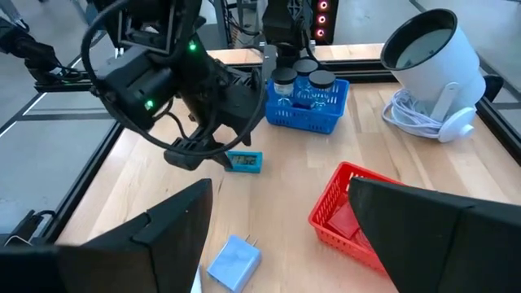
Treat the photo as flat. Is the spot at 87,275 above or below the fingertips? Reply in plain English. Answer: In the photo, the spot at 87,275 is below the fingertips.
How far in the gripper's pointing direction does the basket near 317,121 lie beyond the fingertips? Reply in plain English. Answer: Roughly 37.0cm.
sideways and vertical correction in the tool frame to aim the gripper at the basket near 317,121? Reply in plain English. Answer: Move the gripper 9.5cm right and 7.3cm down.
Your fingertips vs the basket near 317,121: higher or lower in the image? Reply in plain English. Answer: In the image, the fingertips appear lower than the basket near 317,121.
